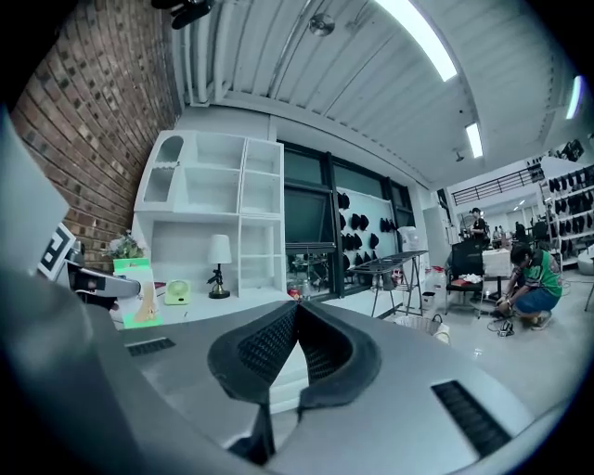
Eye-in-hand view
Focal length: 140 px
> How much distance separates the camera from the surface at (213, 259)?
The surface at (213, 259) sits about 28.9 inches away.
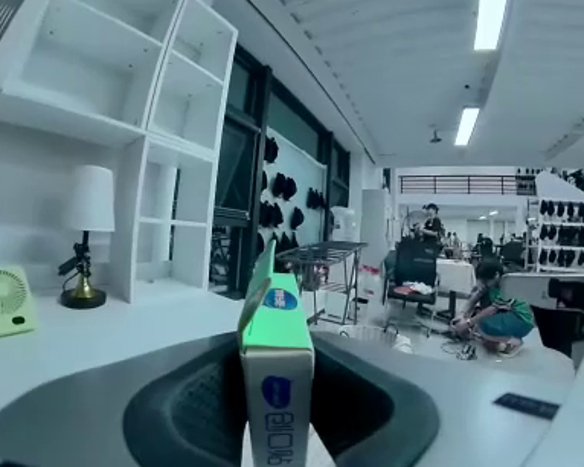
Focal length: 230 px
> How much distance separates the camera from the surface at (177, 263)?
The surface at (177, 263) sits about 35.0 inches away.
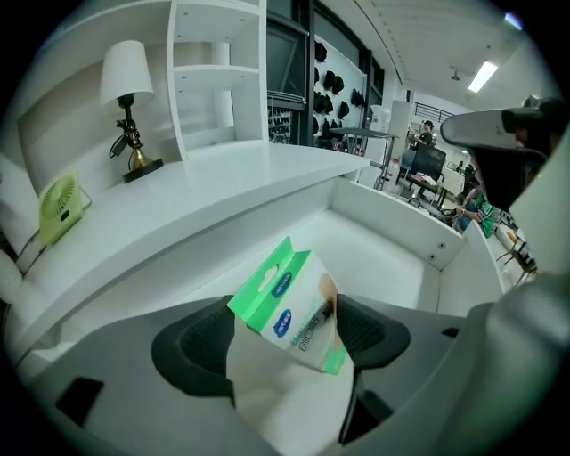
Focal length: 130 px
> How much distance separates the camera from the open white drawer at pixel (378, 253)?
The open white drawer at pixel (378, 253) sits about 8.8 inches away.
